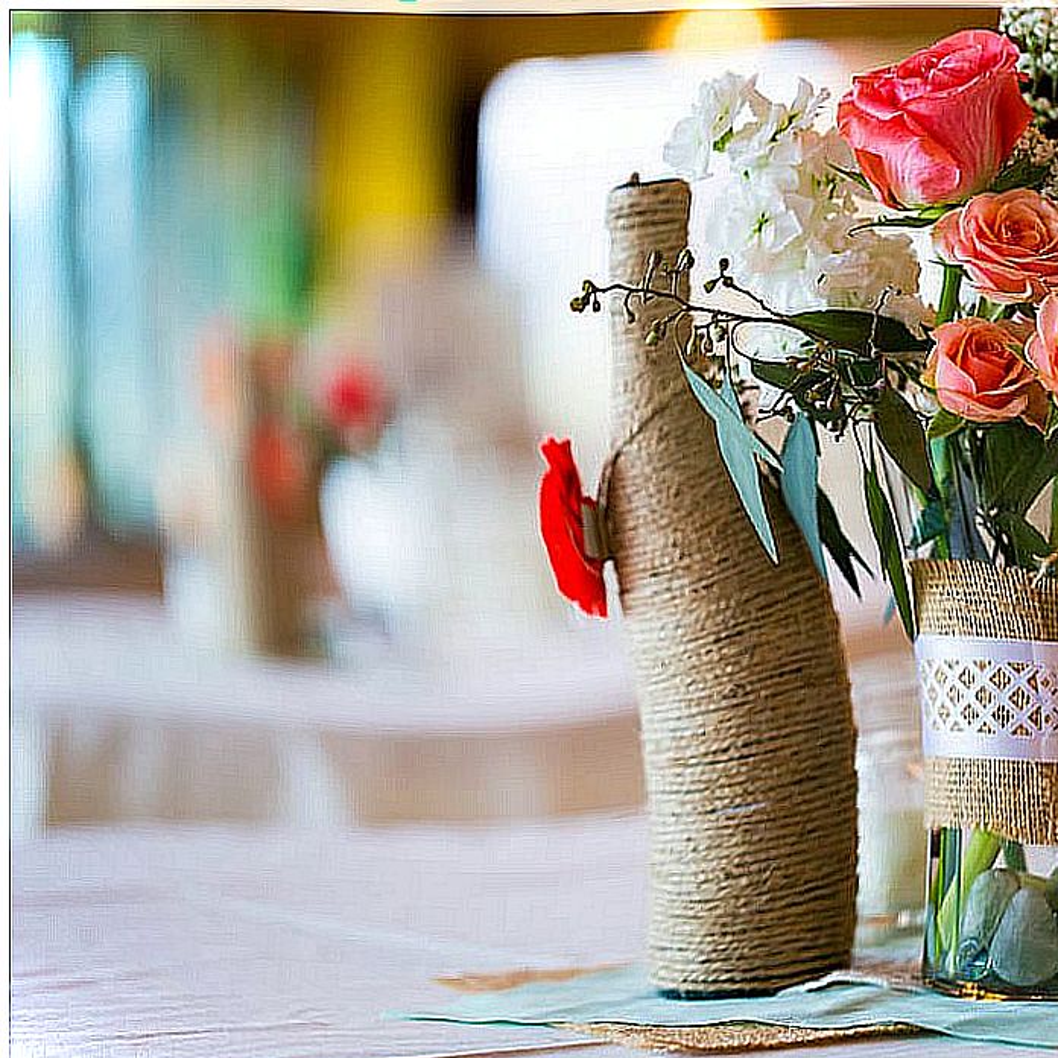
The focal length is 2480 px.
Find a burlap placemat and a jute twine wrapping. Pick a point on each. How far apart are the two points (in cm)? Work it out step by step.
Burlap placemat: at (780, 1038), depth ≈ 88.5 cm
Jute twine wrapping: at (722, 674), depth ≈ 93.8 cm
Difference across the image ≈ 12.9 cm
Depth difference = 93.8 - 88.5 = 5.3 cm
Total distance = √(difference across the image² + depth difference²) = √(12.9² + 5.3²) = 13.9 cm
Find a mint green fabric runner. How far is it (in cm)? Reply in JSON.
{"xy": [845, 1004], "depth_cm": 91.2}
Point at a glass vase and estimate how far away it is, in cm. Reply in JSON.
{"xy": [1028, 759], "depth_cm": 90.1}
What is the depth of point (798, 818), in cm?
94.3
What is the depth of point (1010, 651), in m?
0.902
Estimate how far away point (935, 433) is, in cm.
90.3
